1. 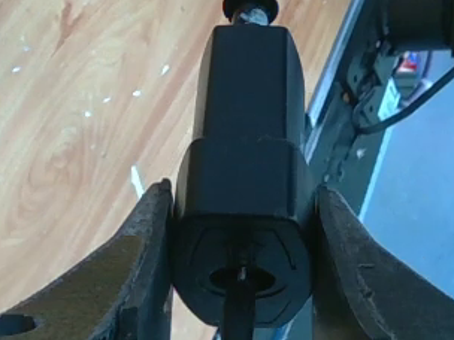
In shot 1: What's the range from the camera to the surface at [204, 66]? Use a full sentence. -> The surface at [204, 66] lies at roughly 5.3 inches from the camera.
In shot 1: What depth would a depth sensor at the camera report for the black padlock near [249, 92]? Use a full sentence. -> The black padlock near [249, 92] lies at roughly 4.9 inches from the camera.
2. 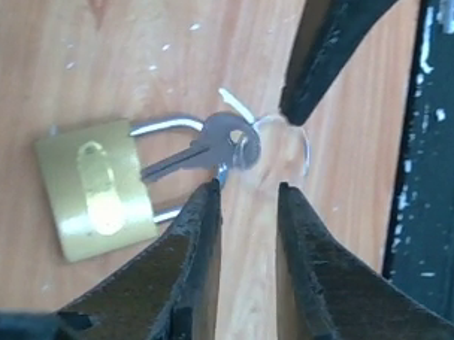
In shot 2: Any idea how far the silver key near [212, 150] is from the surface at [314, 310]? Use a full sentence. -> Measured in 3D, the distance from the silver key near [212, 150] to the surface at [314, 310] is 11.7 inches.
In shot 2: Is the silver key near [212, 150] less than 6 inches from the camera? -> no
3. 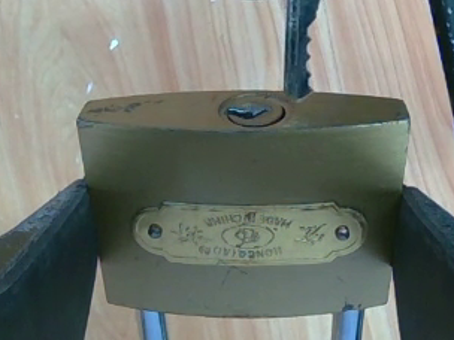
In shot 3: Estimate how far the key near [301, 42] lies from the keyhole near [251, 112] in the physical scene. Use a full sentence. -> Measured in 3D, the distance from the keyhole near [251, 112] to the key near [301, 42] is 0.7 inches.
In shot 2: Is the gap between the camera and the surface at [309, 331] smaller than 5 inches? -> yes
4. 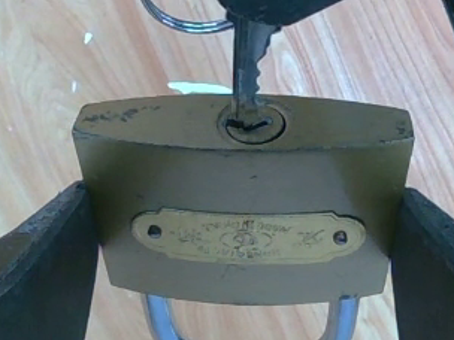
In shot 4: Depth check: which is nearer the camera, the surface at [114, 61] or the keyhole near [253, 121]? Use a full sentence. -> Comparing the surface at [114, 61] with the keyhole near [253, 121], the nearer to the camera is the keyhole near [253, 121].
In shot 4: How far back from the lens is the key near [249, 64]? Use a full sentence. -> Measured from the camera, the key near [249, 64] is 4.8 inches away.
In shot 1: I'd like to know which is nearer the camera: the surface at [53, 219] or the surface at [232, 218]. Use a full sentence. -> Weighing the surface at [53, 219] against the surface at [232, 218] for camera distance, the nearer is the surface at [232, 218].
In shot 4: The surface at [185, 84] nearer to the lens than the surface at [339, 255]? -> no
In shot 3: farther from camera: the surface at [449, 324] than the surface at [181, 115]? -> no
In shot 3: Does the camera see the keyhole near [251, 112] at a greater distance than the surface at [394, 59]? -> no
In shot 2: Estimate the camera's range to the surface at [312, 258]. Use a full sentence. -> In camera coordinates, the surface at [312, 258] has a depth of 3.9 inches.
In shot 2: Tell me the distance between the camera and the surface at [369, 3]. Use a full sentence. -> The range from the camera to the surface at [369, 3] is 4.8 inches.
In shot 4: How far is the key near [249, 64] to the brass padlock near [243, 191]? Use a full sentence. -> Taking depth into account, the key near [249, 64] and the brass padlock near [243, 191] are 1.0 inches apart.
